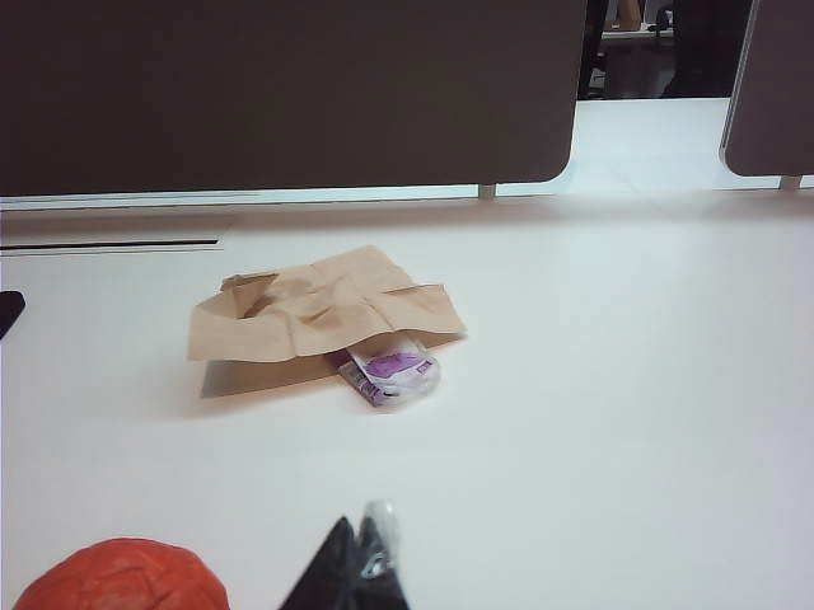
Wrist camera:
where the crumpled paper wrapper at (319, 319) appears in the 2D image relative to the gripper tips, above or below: Above
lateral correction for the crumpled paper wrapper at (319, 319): Left
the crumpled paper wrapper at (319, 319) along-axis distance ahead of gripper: 29.6 cm
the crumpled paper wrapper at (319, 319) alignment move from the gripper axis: 6.7 cm to the left / 15.3 cm down
